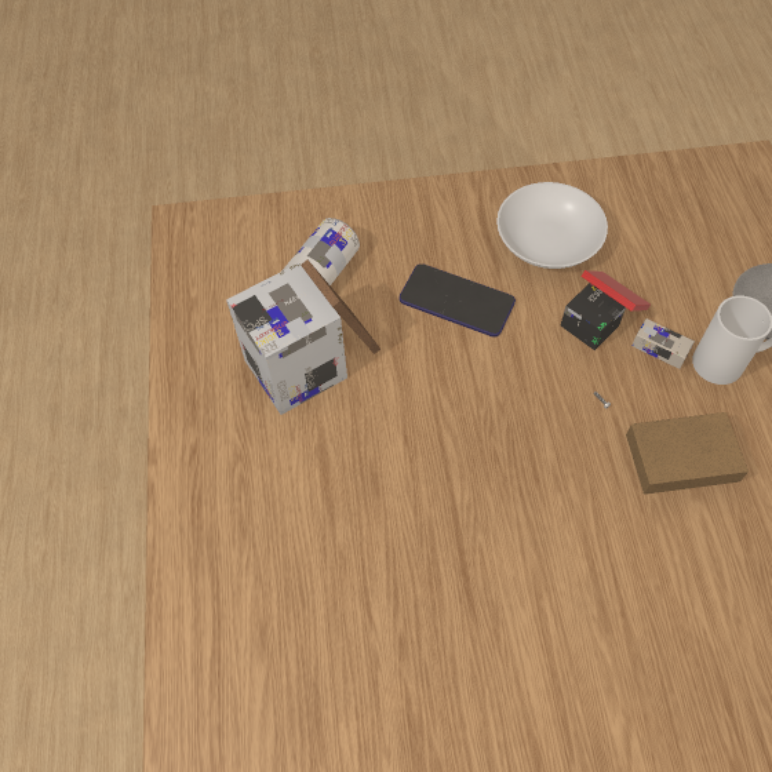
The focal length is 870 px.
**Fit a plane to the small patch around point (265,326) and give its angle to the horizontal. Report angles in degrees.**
0°

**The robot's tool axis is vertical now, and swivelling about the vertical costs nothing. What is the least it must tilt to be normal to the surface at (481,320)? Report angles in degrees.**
1°

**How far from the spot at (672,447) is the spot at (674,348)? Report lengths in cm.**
15.3 centimeters

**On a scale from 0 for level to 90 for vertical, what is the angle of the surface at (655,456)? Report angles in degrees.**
0°

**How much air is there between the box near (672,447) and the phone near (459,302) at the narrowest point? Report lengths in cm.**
22.1 centimeters

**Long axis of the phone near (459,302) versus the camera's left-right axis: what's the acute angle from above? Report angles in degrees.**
25°

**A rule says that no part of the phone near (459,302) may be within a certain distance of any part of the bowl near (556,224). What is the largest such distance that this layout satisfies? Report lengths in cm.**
5.2 centimeters

